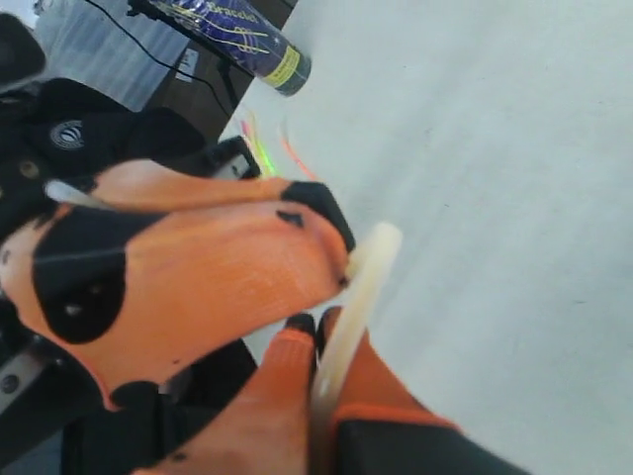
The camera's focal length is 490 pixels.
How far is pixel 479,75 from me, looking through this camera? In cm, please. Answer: That's 48.0 centimetres.
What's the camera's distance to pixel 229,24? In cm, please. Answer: That's 61.0 centimetres.
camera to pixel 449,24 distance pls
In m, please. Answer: Depth: 0.540 metres.
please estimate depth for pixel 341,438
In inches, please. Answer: Around 2.6 inches.
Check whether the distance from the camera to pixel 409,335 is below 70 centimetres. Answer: yes
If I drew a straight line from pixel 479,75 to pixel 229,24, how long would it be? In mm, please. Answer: 313 millimetres
